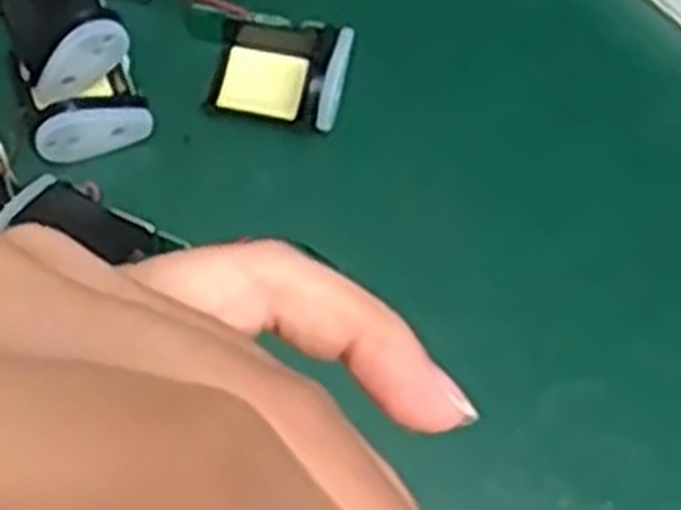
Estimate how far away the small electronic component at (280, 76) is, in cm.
35.5
